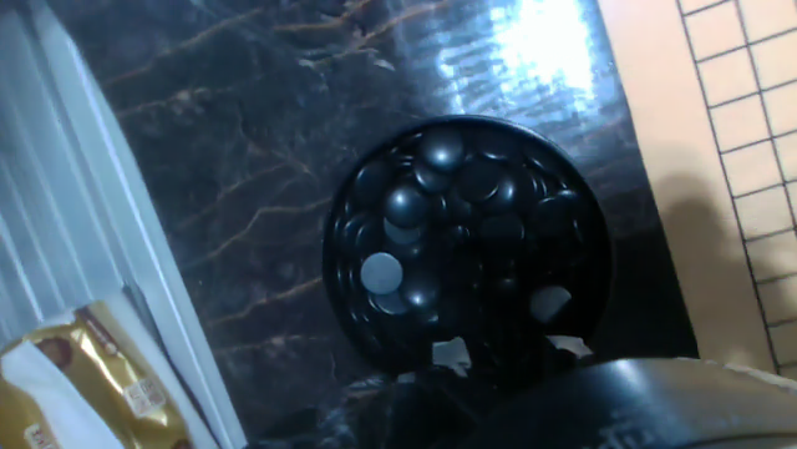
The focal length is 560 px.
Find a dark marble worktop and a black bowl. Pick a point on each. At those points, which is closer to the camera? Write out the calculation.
Dark marble worktop: pixel (224, 137), depth ≈ 30.9 cm
Black bowl: pixel (467, 243), depth ≈ 25.5 cm
Depths: 25.5 < 30.9
Answer: black bowl
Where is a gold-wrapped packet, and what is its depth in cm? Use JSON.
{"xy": [89, 382], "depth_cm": 28.9}
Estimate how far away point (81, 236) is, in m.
0.338
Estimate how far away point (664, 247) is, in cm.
27.9
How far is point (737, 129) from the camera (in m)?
0.263
